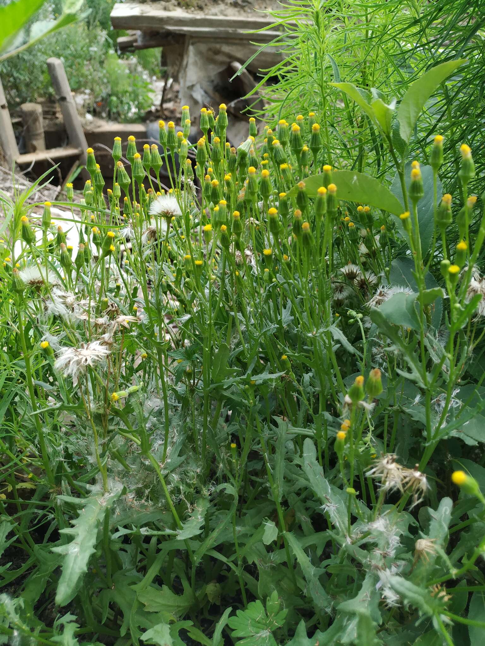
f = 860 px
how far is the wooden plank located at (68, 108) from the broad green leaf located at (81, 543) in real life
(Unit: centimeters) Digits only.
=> 206
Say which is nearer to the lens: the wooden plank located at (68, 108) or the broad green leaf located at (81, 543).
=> broad green leaf
